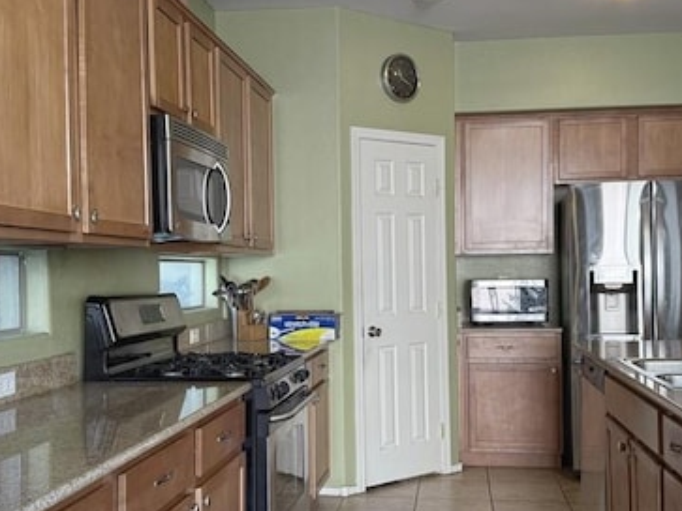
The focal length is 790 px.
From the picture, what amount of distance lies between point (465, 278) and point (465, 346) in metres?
0.68

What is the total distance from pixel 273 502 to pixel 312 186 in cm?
209

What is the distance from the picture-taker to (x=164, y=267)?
3.76 m

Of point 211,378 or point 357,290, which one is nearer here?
point 211,378

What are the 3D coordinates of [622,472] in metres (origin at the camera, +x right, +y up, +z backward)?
(0.99, -0.76, -2.75)

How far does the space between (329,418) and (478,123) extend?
7.05 ft

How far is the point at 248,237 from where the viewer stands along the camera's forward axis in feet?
12.2

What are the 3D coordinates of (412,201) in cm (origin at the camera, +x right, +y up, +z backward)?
(42, 31, -466)

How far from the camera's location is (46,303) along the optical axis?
2.58 meters

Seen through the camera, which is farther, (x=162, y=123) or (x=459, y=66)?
(x=459, y=66)

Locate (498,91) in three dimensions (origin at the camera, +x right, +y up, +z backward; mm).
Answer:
(996, 1034, -5028)

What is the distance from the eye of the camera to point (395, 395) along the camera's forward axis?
14.9 ft

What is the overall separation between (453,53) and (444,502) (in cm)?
270

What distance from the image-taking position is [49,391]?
2510 millimetres

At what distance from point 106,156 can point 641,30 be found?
12.3 ft

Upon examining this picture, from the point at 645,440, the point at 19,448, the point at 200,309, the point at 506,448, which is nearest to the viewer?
the point at 19,448

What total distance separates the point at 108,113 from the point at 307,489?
69.6 inches

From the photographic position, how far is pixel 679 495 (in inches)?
79.8

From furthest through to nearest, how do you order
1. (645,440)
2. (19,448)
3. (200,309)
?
(200,309), (645,440), (19,448)

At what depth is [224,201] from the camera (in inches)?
124

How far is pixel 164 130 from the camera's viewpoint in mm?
2581

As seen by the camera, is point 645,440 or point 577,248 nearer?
point 645,440

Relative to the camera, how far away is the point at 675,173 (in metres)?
4.97
